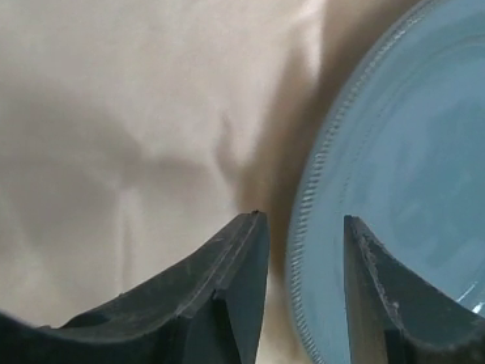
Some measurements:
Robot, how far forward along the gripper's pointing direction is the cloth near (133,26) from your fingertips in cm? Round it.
5
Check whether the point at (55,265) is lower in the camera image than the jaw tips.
yes
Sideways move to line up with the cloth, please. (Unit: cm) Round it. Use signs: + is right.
-5
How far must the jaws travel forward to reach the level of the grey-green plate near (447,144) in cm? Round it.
9
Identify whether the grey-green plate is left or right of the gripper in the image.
right
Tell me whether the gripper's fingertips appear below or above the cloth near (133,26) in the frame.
below
